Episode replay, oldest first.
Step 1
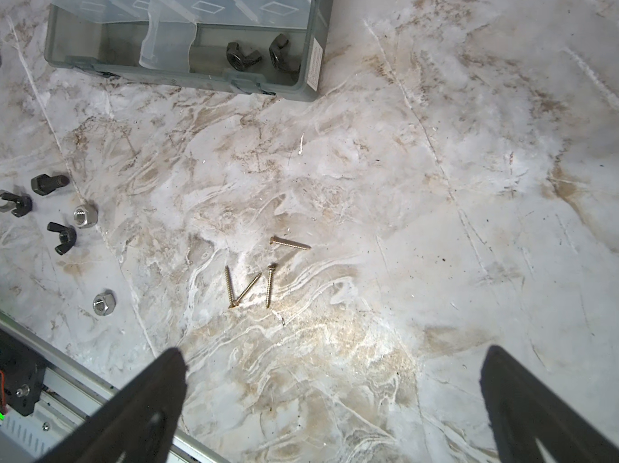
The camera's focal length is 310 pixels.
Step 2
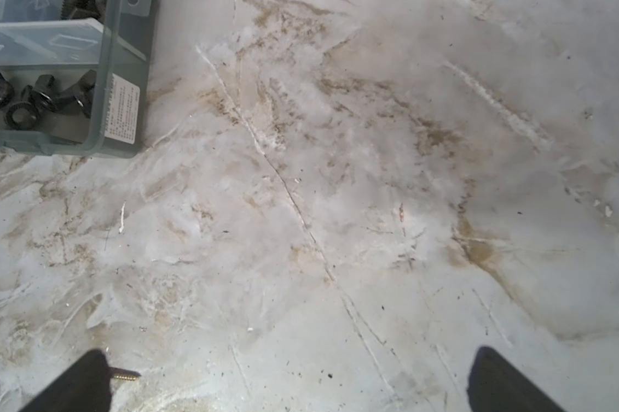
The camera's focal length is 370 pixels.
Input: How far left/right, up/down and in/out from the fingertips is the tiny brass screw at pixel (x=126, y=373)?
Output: 99 mm to the left, 126 mm down and 87 mm forward
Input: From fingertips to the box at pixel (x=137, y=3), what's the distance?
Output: 213 mm
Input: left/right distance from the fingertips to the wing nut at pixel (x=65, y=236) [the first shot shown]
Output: 324 mm to the left
